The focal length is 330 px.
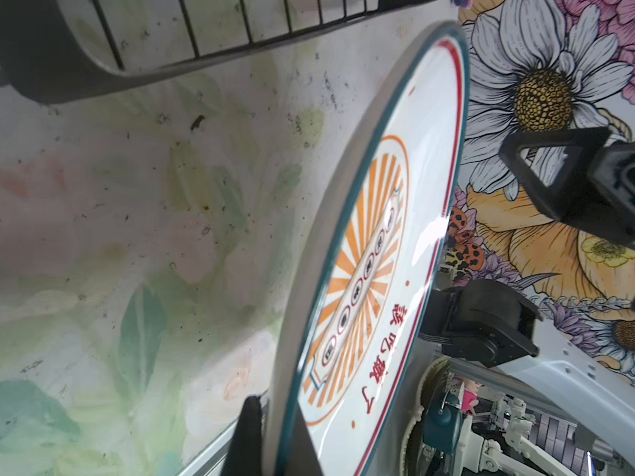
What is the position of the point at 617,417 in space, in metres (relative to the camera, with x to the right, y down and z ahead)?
(0.318, 0.181, 0.411)

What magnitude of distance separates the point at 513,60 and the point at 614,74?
136 millimetres

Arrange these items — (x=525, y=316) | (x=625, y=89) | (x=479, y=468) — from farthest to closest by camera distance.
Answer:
(x=479, y=468) > (x=625, y=89) > (x=525, y=316)

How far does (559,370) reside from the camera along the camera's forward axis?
401 mm

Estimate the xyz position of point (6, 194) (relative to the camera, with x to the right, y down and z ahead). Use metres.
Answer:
(-0.112, -0.014, 0.102)

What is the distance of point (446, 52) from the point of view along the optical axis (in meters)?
0.125

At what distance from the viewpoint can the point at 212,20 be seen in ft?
0.541

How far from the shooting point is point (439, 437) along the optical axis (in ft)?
2.185

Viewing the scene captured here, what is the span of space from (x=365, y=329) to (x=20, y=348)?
14.9cm

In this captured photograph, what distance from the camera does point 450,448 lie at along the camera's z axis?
2.205ft

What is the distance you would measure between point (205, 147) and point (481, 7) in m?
0.663

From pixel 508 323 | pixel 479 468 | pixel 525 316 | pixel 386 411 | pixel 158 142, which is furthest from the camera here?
pixel 479 468

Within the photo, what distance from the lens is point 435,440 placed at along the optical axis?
0.666 meters

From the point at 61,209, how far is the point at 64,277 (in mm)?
27

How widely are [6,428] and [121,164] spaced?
108 millimetres

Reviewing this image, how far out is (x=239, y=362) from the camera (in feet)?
0.740

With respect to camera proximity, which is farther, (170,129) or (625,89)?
(625,89)

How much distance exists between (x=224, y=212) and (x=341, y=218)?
5.55 inches

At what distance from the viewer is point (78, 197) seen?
0.123 metres

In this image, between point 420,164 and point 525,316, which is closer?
point 420,164

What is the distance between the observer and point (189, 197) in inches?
6.69

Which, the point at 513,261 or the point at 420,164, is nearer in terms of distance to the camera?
the point at 420,164

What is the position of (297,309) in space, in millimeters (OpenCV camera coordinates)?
(-4, 13, 66)
